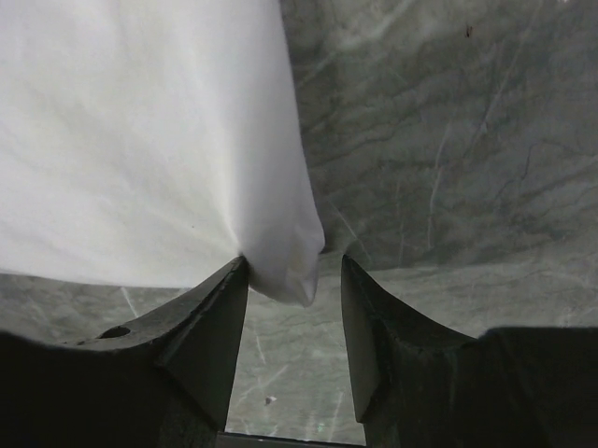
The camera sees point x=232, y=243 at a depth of 15.4 cm.
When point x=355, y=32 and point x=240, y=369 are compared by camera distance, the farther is point x=240, y=369.
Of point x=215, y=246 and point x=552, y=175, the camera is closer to point x=552, y=175.
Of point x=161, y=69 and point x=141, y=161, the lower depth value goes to point x=161, y=69.
